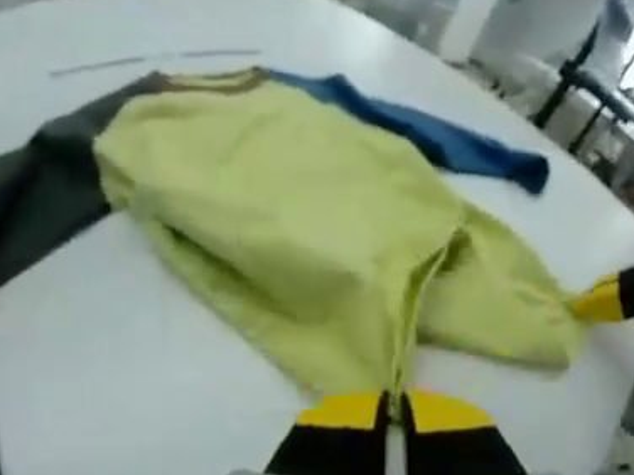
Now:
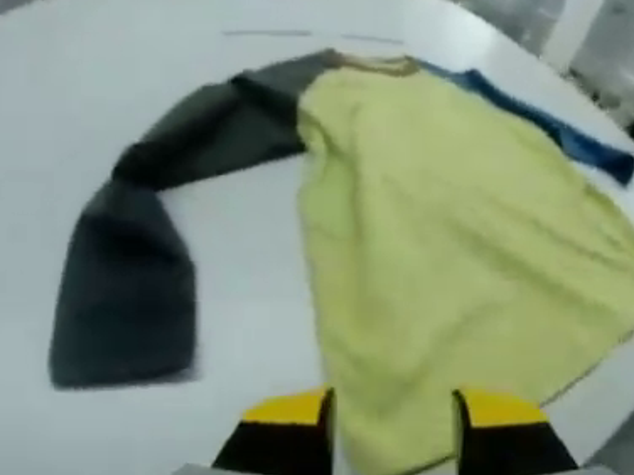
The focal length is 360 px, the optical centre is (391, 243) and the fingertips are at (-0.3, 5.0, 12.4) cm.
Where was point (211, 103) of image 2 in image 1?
[0, 183]
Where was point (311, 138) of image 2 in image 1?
[117, 194]
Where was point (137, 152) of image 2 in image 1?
out of view
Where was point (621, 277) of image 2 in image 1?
[522, 326]
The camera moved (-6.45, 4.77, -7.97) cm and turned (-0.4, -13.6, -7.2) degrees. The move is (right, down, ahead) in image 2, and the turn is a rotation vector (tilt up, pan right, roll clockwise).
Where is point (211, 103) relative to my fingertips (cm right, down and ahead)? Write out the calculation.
Same point in image 1: (0, 183)
Lens distortion: too large to triangulate
Depth ≈ 24.2 cm
Right of the camera ≈ -14.1 cm
Down from the camera ≈ -10.9 cm
Offset = (right, down, depth) - fingertips = (-14.1, -10.9, 24.2) - (-0.3, 5.0, 12.4) = (-13.8, -15.9, 11.8) cm
Is that point where the fingertips would close? no
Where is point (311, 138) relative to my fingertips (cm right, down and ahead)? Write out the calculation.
Same point in image 1: (117, 194)
Lens distortion: too large to triangulate
Depth ≈ 27.4 cm
Right of the camera ≈ -6.4 cm
Down from the camera ≈ -8.3 cm
Offset = (right, down, depth) - fingertips = (-6.4, -8.3, 27.4) - (-0.3, 5.0, 12.4) = (-6.1, -13.3, 15.0) cm
Is that point where the fingertips would close? no
